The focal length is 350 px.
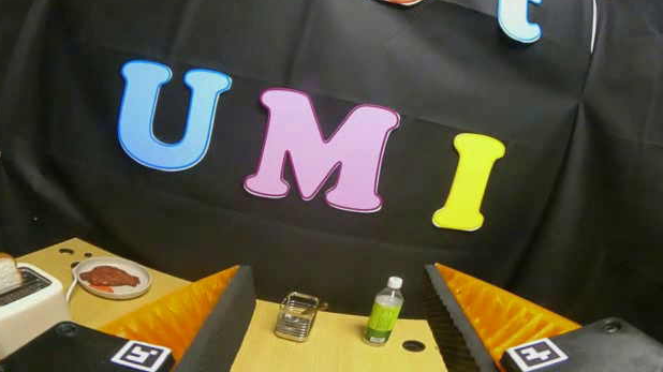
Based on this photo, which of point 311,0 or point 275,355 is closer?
point 275,355

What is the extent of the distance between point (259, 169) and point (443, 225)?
19.54 inches

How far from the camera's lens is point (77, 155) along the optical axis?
0.848 metres

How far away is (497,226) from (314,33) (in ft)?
2.491

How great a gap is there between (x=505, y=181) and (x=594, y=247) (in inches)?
13.65

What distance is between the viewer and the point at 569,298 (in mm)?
786

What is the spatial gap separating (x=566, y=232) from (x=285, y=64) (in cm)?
92.4

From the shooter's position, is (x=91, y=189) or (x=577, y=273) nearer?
(x=577, y=273)

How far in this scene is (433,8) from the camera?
768 mm

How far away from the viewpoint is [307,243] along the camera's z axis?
887 millimetres

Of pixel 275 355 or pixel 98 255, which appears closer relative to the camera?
pixel 275 355

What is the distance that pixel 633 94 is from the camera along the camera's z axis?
2.107 feet

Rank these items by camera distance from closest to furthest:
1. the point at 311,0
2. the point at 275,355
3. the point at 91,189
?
the point at 275,355, the point at 311,0, the point at 91,189

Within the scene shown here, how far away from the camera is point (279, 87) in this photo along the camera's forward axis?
81.1 cm

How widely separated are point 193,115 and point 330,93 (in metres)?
0.353

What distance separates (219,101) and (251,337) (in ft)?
2.099

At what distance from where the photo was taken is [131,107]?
32.18 inches

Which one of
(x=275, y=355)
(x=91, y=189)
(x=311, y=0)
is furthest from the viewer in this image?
(x=91, y=189)

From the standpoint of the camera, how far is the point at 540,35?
0.773 metres

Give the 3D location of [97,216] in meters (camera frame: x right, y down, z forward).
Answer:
(-0.696, 0.136, 0.886)

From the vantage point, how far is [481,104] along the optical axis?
0.819m

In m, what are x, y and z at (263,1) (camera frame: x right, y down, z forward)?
(-0.182, -0.530, 0.768)

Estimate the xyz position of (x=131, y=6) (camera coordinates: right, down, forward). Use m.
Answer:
(-0.590, -0.553, 0.762)
